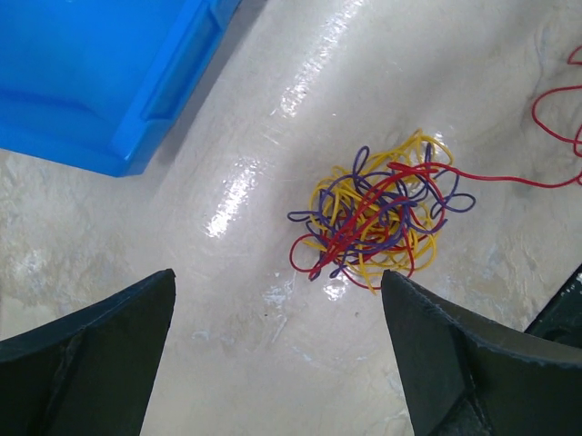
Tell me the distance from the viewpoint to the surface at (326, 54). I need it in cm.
About 24.3 centimeters.

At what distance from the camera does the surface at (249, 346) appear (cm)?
Somewhere near 28.9 centimeters.

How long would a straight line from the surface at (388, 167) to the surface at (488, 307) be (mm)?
I get 134 millimeters.

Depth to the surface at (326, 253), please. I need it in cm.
It's 25.6 centimeters away.

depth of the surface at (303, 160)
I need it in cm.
25.8 centimeters or so.

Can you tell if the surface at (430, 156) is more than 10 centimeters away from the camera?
Yes.

